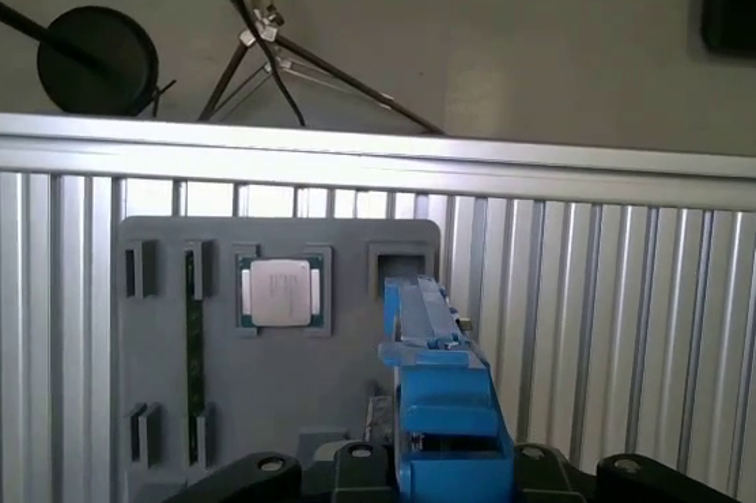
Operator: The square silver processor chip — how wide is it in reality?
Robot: 0.048 m
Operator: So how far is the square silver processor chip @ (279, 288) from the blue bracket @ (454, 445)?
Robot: 0.243 m
